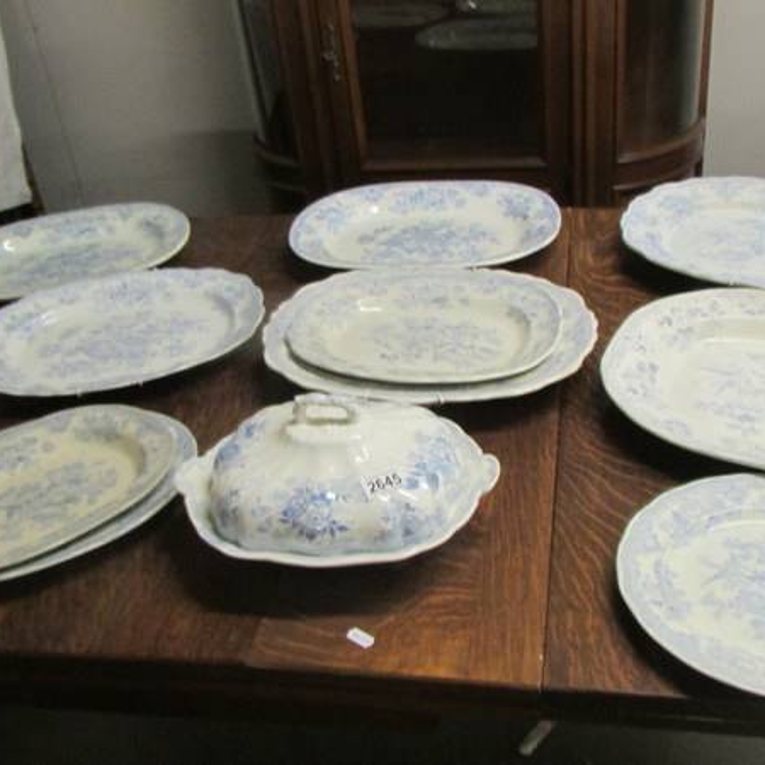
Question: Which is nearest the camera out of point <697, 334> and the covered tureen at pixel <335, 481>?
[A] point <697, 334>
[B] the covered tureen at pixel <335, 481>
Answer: B

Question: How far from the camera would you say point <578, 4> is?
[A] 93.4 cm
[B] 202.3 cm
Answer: B

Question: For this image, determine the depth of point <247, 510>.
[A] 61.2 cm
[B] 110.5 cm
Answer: B

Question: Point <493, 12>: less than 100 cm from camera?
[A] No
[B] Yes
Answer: A

